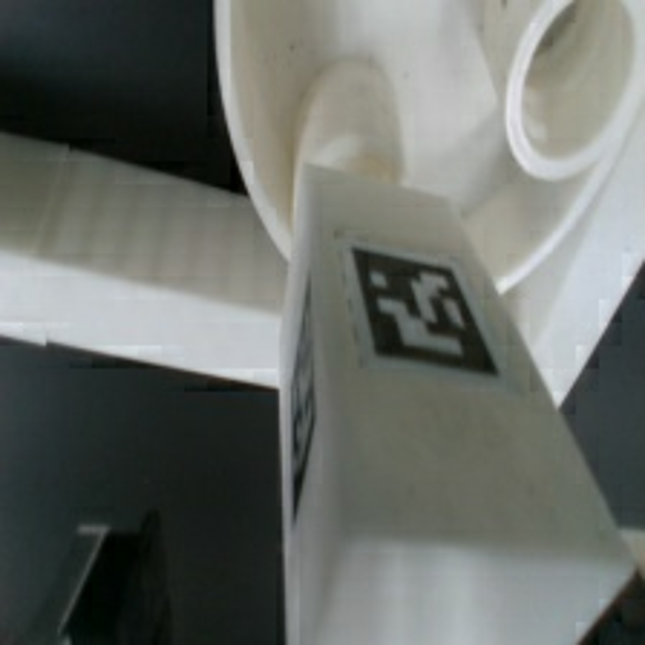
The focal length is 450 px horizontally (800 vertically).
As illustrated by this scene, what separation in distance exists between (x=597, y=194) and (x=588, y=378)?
0.319 feet

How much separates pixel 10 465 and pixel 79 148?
0.127 meters

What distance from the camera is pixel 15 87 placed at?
0.455 ft

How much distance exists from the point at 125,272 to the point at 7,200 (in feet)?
0.122

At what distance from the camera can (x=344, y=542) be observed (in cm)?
4.7

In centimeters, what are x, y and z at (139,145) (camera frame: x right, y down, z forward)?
(-6.1, -3.1, 14.8)

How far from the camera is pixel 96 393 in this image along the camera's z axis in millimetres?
200

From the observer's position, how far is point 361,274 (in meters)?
0.077

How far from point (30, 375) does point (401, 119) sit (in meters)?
0.167

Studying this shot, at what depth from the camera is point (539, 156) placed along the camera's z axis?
115 mm

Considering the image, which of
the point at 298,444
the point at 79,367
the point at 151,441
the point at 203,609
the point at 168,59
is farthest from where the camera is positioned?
the point at 203,609

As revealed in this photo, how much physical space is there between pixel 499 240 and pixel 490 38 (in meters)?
0.038

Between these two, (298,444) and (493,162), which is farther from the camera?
(493,162)

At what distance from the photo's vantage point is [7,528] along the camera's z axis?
0.810 feet

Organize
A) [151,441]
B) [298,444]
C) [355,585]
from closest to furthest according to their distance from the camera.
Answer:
[355,585], [298,444], [151,441]

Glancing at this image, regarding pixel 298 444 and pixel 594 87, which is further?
pixel 594 87

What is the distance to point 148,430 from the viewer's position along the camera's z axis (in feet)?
0.694

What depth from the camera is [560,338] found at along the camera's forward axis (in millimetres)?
145

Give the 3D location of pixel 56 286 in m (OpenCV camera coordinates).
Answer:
(-0.078, -0.005, 0.131)

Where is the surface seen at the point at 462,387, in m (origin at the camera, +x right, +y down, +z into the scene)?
(0.019, 0.006, 0.065)

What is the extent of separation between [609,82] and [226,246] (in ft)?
0.357

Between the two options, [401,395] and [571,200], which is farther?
[571,200]

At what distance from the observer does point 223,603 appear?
0.290 metres
